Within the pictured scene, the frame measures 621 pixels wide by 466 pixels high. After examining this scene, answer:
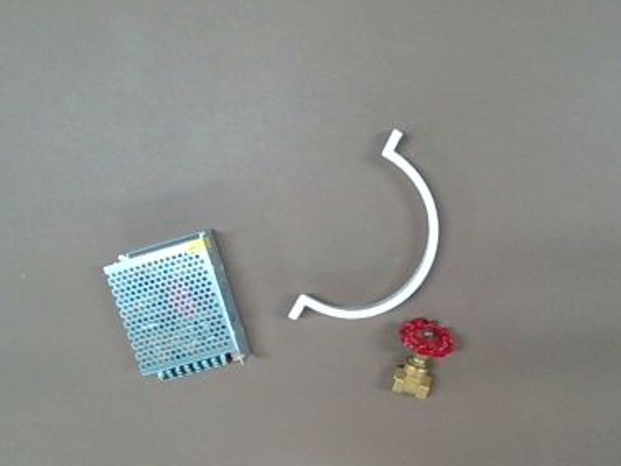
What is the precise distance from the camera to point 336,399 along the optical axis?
2.052 feet

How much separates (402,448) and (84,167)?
415mm

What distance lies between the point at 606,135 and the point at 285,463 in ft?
1.455

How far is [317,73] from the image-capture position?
600 millimetres

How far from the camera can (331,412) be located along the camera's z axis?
0.627m

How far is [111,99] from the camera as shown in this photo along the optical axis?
626 millimetres

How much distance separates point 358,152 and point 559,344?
266 millimetres

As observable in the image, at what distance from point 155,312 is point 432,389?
277 mm

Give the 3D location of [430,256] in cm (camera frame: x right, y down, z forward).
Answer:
(11.0, 2.2, 58.0)

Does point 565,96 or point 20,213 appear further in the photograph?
point 20,213

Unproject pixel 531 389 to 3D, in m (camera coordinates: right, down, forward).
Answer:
(0.216, 0.153, 0.600)

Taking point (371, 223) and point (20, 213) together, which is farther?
point (20, 213)

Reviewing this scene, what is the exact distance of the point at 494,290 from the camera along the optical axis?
0.596 m

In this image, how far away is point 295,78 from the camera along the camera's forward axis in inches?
23.72

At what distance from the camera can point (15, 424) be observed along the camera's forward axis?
0.670 m

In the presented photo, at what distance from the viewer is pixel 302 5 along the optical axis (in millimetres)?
596

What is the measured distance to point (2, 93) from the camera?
2.093 ft

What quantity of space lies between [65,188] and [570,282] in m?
0.493

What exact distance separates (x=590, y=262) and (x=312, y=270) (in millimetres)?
263

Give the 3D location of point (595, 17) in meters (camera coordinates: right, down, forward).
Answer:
(0.251, -0.189, 0.565)
